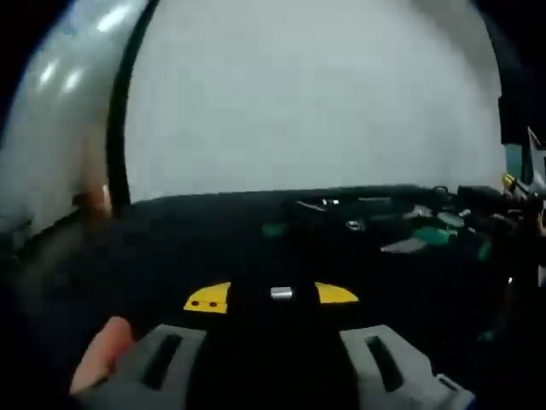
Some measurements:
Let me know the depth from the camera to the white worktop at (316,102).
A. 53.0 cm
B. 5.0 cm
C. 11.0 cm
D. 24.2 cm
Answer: A
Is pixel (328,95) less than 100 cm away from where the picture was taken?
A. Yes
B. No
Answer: A
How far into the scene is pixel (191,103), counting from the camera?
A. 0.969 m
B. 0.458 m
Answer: B
